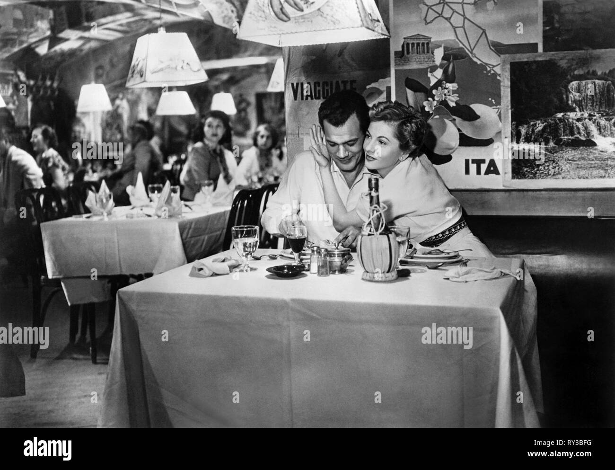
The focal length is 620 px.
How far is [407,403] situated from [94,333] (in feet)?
6.23

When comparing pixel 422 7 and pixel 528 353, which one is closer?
pixel 528 353

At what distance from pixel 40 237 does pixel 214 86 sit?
11.1 ft

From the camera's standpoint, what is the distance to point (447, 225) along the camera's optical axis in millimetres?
2420

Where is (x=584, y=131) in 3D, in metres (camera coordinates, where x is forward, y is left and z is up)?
(2.49, -1.11, 0.42)

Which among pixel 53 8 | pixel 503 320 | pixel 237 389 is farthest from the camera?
pixel 53 8

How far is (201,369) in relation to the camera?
1604mm

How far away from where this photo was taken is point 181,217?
317 centimetres

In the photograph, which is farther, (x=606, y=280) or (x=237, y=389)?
(x=606, y=280)

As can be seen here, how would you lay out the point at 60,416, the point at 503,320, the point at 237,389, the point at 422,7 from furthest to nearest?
the point at 422,7 → the point at 60,416 → the point at 237,389 → the point at 503,320

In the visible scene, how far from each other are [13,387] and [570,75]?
2511 mm

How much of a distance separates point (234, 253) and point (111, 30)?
4.83 metres

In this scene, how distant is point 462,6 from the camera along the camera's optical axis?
258cm

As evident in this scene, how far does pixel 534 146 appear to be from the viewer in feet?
8.50

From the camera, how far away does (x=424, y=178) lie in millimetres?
2400

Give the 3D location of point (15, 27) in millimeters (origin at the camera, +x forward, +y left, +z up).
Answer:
(5352, 2520, 1795)

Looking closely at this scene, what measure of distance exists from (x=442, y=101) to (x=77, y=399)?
193 cm

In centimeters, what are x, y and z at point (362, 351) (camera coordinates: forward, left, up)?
(147, -13, -28)

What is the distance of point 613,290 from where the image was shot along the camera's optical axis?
2455 mm

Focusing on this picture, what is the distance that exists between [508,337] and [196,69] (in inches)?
77.2

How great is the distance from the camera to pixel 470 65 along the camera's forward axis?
104 inches
